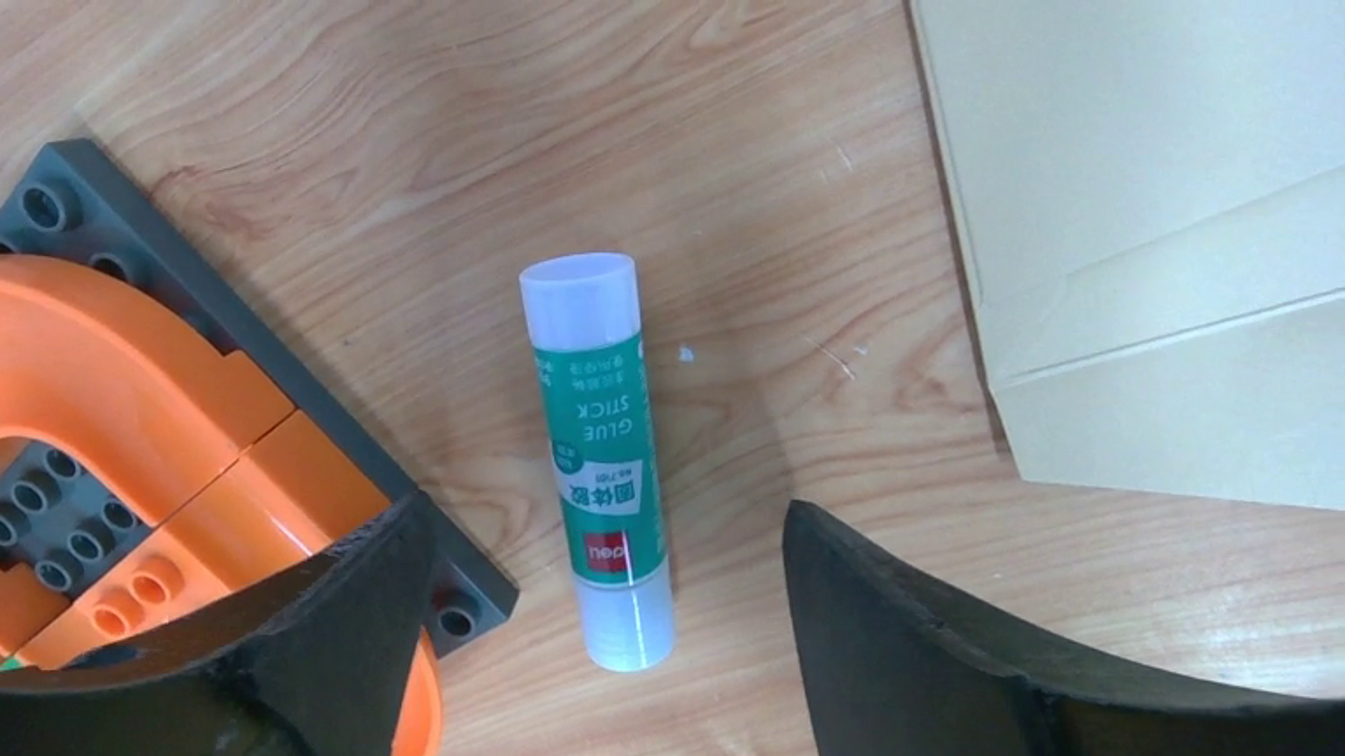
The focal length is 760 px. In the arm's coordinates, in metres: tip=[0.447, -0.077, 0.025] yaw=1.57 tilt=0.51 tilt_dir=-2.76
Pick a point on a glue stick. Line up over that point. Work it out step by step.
Glue stick: at (602, 462)
Spot straight below the gripper: (607, 516)
Error right in the picture ≈ 0.000 m
Error up in the picture ≈ 0.016 m
Picture right, in the arm's axes = (cos(yaw), sin(yaw)) = (cos(1.57), sin(1.57)) = (0.001, 1.000)
Picture up, in the arm's axes = (-sin(yaw), cos(yaw)) = (-1.000, 0.001)
Move = error right × picture right + error up × picture up = 0.000 × (0.001, 1.000) + 0.016 × (-1.000, 0.001) = (-0.016, 0.000) m
New position = tip + move = (0.447, -0.077) + (-0.016, 0.000) = (0.431, -0.077) m
Length of the move = √((-0.016)² + 0.000²) = 0.016 m
Already lined up (within 0.02 m)? 0.016 < 0.02, so yes
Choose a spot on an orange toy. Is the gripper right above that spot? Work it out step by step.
Orange toy: at (51, 406)
Spot straight below the gripper: (607, 516)
Error right in the picture ≈ -0.103 m
Error up in the picture ≈ 0.021 m
Picture right, in the arm's axes = (cos(yaw), sin(yaw)) = (cos(1.57), sin(1.57)) = (0.001, 1.000)
Picture up, in the arm's axes = (-sin(yaw), cos(yaw)) = (-1.000, 0.001)
Move = error right × picture right + error up × picture up = -0.103 × (0.001, 1.000) + 0.021 × (-1.000, 0.001) = (-0.021, -0.103) m
New position = tip + move = (0.447, -0.077) + (-0.021, -0.103) = (0.426, -0.180) m
Length of the move = √((-0.021)² + (-0.103)²) = 0.105 m
Lined up (within 0.02 m)? 0.105 ≥ 0.02, so no
